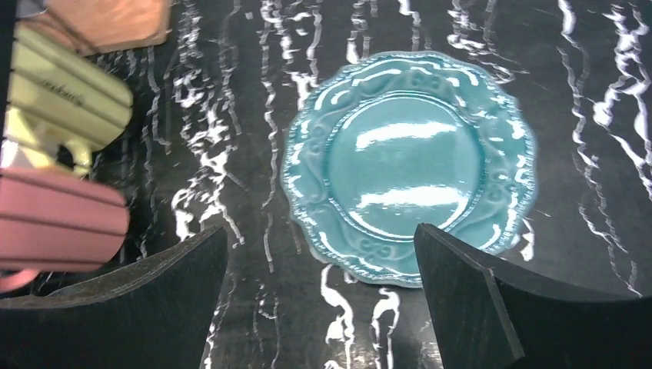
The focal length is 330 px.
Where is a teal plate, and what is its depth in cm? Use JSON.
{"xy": [410, 150], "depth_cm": 29.5}
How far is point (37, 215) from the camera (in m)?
0.228
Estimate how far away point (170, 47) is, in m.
0.385
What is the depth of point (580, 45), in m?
0.294
